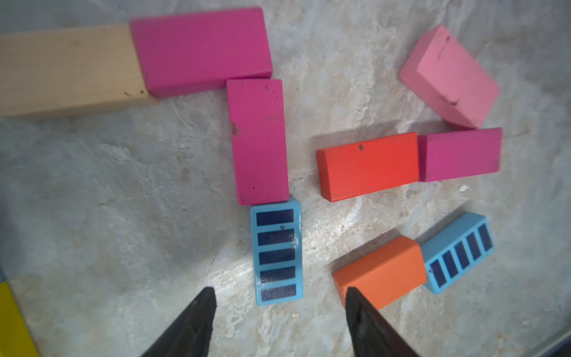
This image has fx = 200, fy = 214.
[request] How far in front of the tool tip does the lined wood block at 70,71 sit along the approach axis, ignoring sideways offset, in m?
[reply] Around 0.037 m to go.
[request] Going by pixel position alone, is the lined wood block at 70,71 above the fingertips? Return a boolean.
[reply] True.
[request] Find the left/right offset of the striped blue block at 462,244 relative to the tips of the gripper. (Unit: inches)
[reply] Approximately 5.1 in right.
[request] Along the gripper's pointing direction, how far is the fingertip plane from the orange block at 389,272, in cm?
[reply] Approximately 3.1 cm.
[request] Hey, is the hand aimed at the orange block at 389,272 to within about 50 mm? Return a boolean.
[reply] false
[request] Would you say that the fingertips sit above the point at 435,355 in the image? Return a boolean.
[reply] True.
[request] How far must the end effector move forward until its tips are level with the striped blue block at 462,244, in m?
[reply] Roughly 0.047 m.
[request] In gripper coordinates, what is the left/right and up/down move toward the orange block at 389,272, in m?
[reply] Move 0.072 m right and 0.022 m down.
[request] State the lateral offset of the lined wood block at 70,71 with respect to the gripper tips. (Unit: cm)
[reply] Should be 9.3 cm left.
